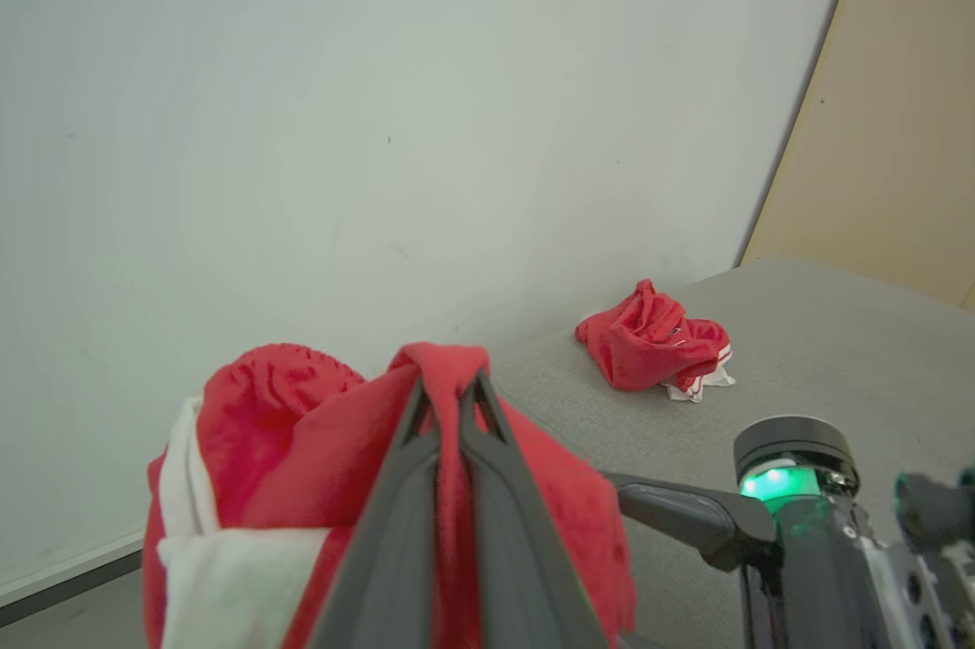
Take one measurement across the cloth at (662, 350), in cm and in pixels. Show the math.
Actual size ≈ 15.6 cm
Endpoints: (625, 299), (699, 401)
Apparent size = √((699 - 625)² + (401 - 299)²) = 126 px
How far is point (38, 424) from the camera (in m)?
0.515
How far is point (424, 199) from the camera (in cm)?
70.6
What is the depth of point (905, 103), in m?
0.905
